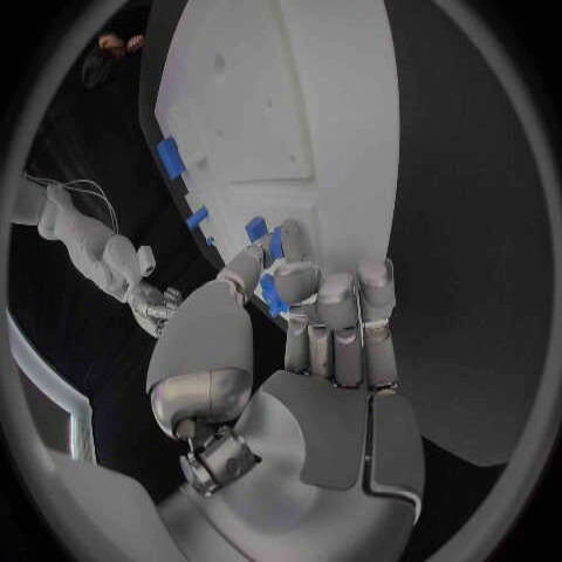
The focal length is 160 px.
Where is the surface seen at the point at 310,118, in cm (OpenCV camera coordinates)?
(1.6, -8.0, 7.7)

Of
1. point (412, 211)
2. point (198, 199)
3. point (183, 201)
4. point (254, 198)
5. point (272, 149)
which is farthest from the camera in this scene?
point (183, 201)

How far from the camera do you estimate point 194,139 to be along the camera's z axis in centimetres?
15.7

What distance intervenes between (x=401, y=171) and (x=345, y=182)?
3.5cm

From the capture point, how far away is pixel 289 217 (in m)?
0.13

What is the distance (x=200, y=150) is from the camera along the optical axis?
6.41 inches

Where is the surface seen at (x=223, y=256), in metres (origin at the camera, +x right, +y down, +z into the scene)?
(-0.158, -0.052, 0.389)

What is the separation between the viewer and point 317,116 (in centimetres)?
7.4

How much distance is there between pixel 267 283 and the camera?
0.23m

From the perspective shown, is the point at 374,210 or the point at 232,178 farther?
the point at 232,178

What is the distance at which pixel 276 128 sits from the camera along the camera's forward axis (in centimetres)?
8.6

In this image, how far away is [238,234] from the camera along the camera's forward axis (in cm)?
23.2

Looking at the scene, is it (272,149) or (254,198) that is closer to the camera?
(272,149)

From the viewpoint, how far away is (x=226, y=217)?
0.23 m

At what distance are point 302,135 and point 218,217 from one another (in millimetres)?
187

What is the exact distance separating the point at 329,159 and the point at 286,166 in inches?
1.22

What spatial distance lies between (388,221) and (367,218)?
0.046 ft

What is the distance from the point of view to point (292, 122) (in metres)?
0.08

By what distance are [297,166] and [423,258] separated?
3.82 inches

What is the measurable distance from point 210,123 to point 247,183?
0.223 ft

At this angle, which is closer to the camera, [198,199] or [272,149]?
[272,149]

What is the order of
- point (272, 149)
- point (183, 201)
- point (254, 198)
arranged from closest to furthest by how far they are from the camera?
point (272, 149) < point (254, 198) < point (183, 201)

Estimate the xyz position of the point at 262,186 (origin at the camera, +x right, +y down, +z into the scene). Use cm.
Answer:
(-2.1, -7.1, 13.8)
